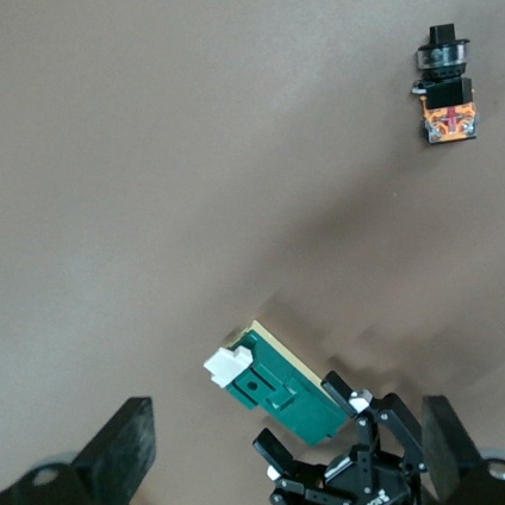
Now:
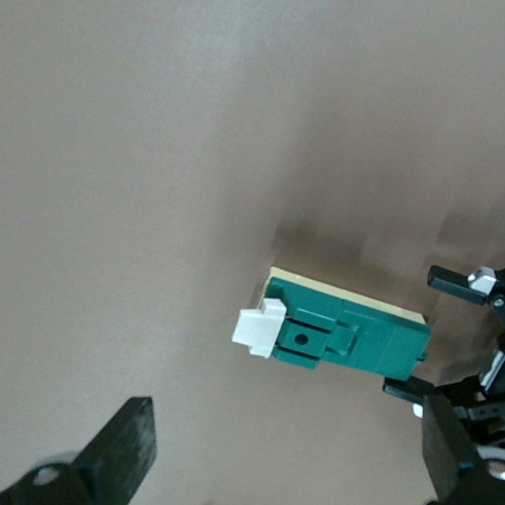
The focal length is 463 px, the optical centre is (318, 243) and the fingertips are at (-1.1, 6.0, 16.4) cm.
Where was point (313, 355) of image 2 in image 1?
[255, 400]
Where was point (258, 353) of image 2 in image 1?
[217, 381]
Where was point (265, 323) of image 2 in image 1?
[232, 364]
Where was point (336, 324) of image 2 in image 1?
[281, 386]
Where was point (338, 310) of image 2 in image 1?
[288, 375]
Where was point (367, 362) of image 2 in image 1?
[289, 421]
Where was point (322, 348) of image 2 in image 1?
[263, 398]
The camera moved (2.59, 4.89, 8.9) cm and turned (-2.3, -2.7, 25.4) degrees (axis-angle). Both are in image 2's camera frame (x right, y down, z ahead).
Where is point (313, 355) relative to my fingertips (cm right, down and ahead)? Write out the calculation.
Match in image 1: (255, 400)
Lens distortion: small
Corrected for the turn = (255, 400) rotated by (2.3, 2.7, -25.4) degrees = (345, 387)
Disparity in x = 345 - 313 = 32 px
Pixels from centre = 345 - 318 = 27 px
Depth = (focal length * move right - pixels from centre * move ahead) / disparity = (463 * 2.59 - 27 * 8.9) / 32 = (1199.17 - 240.3) / 32 = 958.87 / 32 = 30.0 cm
Right of the camera = (x - centre x) * depth / focal length = (313 - 318) * 30.0 / 463 = -0.3 cm
Down from the camera = (y - centre y) * depth / focal length = (355 - 243) * 30.0 / 463 = 7.3 cm
From the fingertips = (right, down, depth) - fingertips = (-0.3, 7.3, 30.0) - (-1.1, 6.0, 16.4) = (0.8, 1.3, 13.6) cm
Between the fingers? no
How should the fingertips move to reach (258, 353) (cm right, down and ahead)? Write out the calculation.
Match in image 1: (217, 381)
Lens distortion: small
Corrected for the turn = (217, 381) rotated by (2.3, 2.7, -25.4) degrees = (303, 385)
Disparity in x = 303 - 258 = 45 px
Pixels from centre = 303 - 318 = -15 px
Depth = (focal length * move right - pixels from centre * move ahead) / disparity = (463 * 2.59 - (-15) * 8.9) / 45 = (1199.17 - (-133.5)) / 45 = 1332.67 / 45 = 29.6 cm
Right of the camera = (x - centre x) * depth / focal length = (258 - 318) * 29.6 / 463 = -3.8 cm
Down from the camera = (y - centre y) * depth / focal length = (353 - 243) * 29.6 / 463 = 7.0 cm
From the fingertips = (right, down, depth) - fingertips = (-3.8, 7.0, 29.6) - (-1.1, 6.0, 16.4) = (-2.7, 1.0, 13.2) cm
Between the fingers? no
